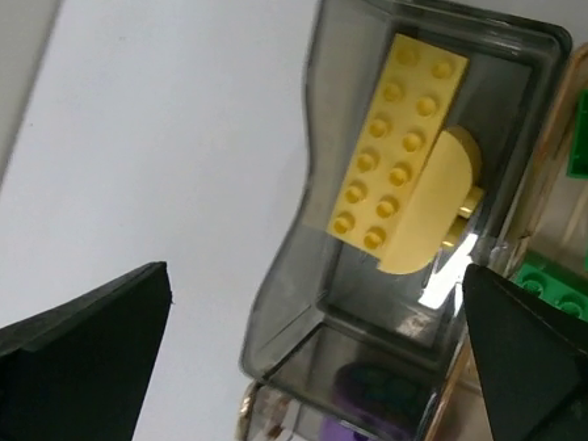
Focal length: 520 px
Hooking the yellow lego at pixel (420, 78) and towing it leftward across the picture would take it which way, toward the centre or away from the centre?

toward the centre

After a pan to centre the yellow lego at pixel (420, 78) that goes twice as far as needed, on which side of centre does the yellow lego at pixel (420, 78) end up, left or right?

left

